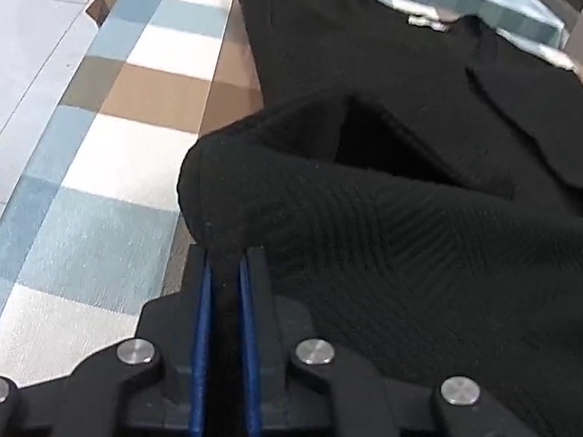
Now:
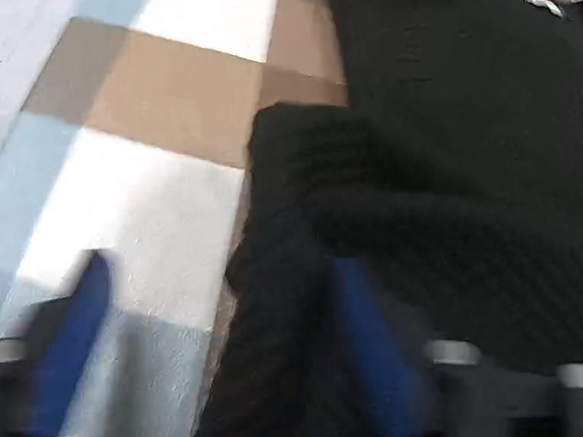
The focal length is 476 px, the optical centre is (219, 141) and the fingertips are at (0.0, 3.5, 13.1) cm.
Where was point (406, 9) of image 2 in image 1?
[309, 39]
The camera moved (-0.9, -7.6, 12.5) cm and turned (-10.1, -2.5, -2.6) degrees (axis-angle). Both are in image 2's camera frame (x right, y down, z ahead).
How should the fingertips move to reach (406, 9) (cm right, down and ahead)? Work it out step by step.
In image 1: (309, 39)
Lens distortion: too large to triangulate
Depth ≈ 28.6 cm
Right of the camera ≈ 12.2 cm
Down from the camera ≈ -8.6 cm
From the fingertips = (right, down, depth) - fingertips = (12.2, -8.6, 28.6) - (0.0, 3.5, 13.1) = (12.2, -12.1, 15.5) cm
Between the fingers? no
